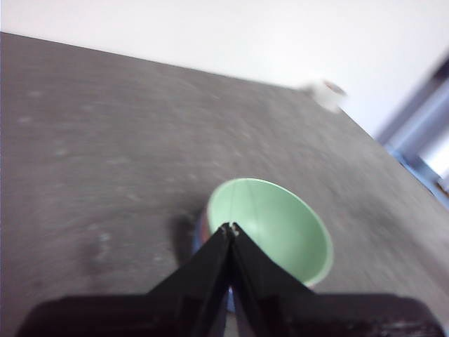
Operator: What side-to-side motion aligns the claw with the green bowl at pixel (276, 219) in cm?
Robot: 6.3 centimeters to the right.
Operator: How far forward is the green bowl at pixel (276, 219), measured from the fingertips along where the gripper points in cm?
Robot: Approximately 27.9 centimeters.
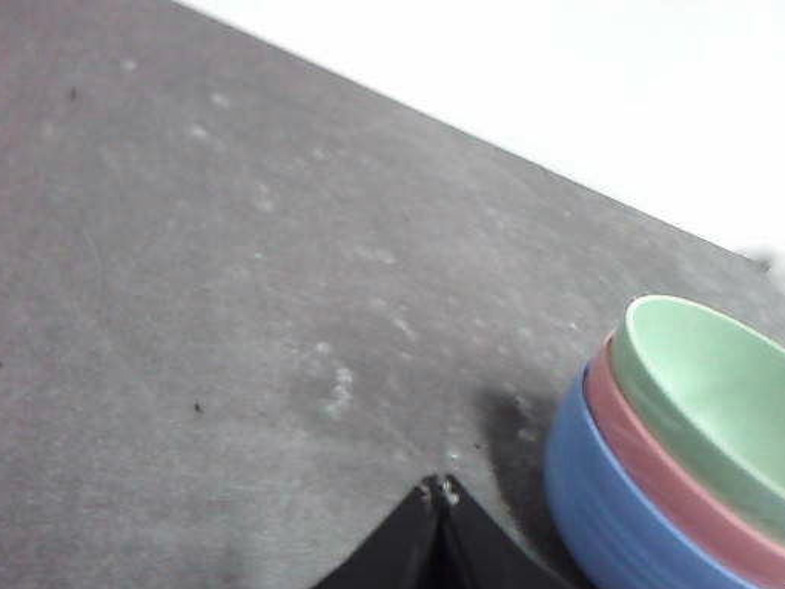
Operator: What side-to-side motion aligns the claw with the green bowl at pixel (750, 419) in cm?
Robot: 16.8 centimeters to the right.
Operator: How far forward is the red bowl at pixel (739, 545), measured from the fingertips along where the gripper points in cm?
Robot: Approximately 11.2 centimeters.
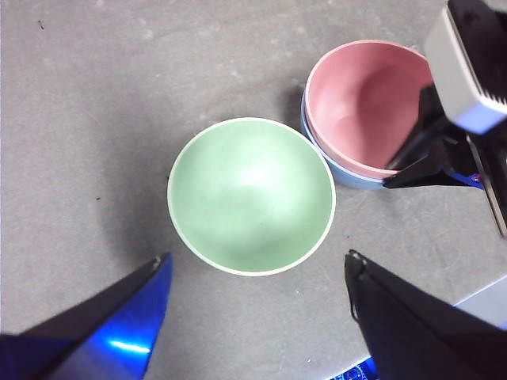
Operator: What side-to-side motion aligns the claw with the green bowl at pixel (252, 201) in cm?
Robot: 0.9 centimeters to the left.
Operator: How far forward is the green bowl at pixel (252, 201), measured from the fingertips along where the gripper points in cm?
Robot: Approximately 25.8 centimeters.
